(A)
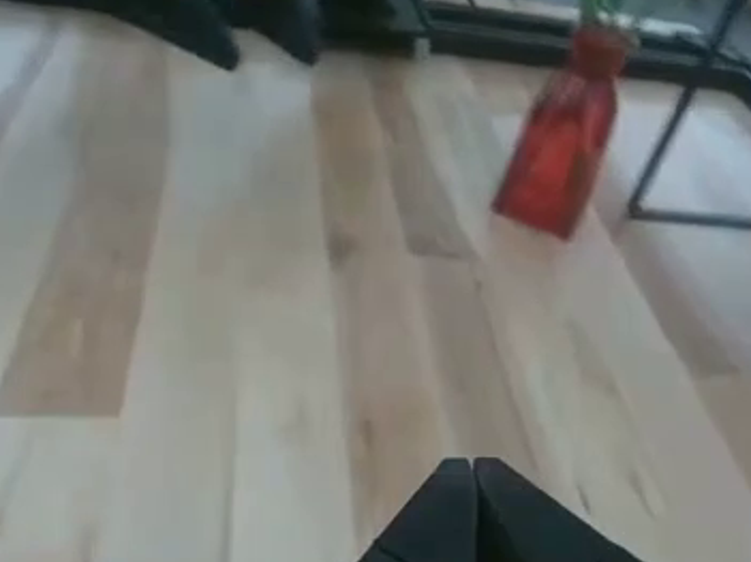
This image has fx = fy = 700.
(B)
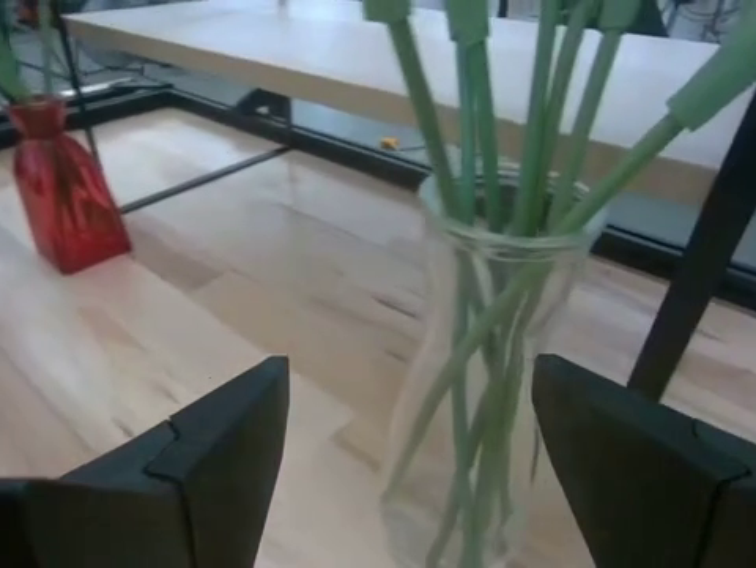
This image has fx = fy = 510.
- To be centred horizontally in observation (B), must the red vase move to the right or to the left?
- right
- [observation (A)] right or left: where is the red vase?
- right
